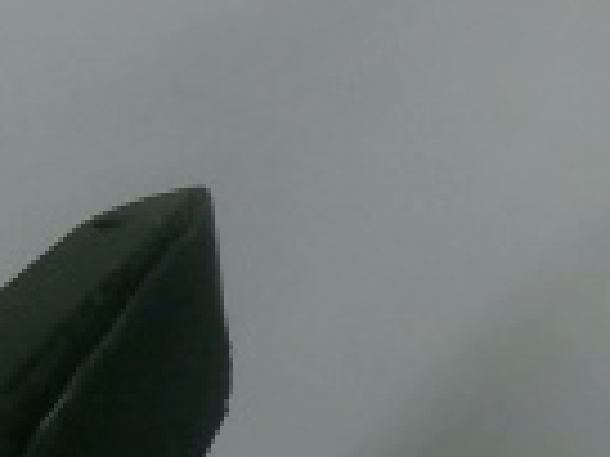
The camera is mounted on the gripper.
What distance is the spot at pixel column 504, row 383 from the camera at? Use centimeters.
15.5 cm
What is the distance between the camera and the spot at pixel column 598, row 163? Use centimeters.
17.5 cm
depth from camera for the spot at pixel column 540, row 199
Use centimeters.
17.2 cm
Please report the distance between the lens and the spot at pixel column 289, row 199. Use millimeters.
176 mm
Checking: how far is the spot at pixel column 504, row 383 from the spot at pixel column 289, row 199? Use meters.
0.050 m
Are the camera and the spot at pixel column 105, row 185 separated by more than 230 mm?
Nope
